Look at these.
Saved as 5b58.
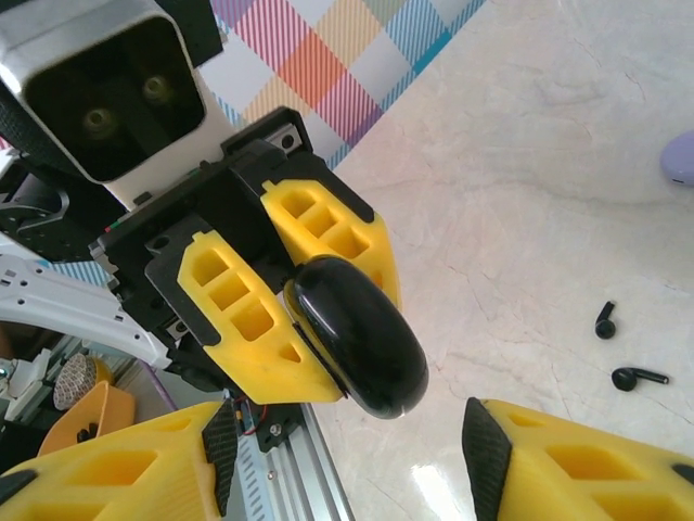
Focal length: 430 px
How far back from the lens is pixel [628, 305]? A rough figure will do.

330 mm

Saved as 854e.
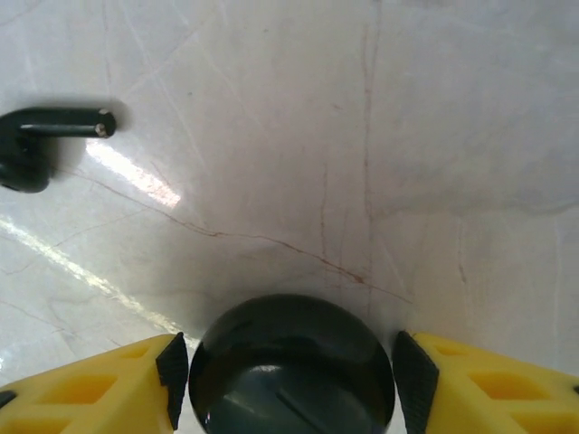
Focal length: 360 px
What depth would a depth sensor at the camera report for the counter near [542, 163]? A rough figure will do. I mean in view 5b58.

450 mm

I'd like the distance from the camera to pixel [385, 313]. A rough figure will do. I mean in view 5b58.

96 mm

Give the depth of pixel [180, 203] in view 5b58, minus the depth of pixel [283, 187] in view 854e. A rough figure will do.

72 mm

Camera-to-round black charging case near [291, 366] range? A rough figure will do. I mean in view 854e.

74 mm

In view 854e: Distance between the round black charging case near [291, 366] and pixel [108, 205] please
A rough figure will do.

57 mm

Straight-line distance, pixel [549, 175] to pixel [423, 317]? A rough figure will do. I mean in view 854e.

42 mm

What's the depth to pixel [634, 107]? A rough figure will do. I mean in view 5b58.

409 mm

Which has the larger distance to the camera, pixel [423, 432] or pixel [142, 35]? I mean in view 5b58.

Pixel [423, 432]

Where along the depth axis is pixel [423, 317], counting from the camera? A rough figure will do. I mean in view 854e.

87 mm

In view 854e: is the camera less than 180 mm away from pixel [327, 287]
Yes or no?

Yes

